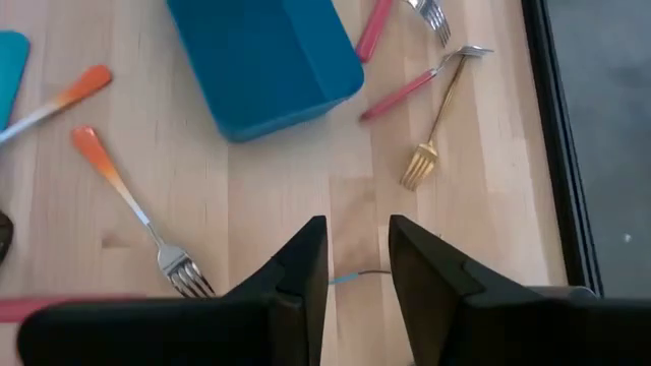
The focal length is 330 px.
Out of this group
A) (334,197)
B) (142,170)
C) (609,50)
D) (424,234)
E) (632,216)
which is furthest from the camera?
(609,50)

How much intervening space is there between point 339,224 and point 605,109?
2136mm

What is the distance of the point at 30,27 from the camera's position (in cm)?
26.3

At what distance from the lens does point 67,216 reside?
0.249 m

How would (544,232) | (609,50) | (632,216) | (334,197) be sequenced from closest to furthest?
1. (334,197)
2. (544,232)
3. (632,216)
4. (609,50)

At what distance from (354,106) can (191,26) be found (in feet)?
0.557

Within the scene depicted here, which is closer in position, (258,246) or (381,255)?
(258,246)

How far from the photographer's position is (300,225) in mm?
301

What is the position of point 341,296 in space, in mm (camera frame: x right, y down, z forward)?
(16, 104, 301)

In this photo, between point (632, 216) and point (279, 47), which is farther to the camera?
point (632, 216)

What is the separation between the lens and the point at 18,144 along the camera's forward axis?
0.247 metres

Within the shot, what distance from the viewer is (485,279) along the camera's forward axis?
65 mm

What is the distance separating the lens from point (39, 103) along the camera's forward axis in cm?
25.5

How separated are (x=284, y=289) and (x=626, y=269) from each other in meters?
2.195

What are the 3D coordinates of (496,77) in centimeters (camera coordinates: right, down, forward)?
(21.4, -12.9, 40.6)

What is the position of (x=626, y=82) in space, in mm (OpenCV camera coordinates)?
(1710, -562, 1851)

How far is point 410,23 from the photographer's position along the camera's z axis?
38.0 cm

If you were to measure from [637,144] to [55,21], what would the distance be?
2.467 metres

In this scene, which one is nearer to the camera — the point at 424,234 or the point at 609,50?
the point at 424,234

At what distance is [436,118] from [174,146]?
27.0 cm

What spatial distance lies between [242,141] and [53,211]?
5.96 inches

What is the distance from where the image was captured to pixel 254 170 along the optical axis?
297 mm

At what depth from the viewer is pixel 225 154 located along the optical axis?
0.957ft
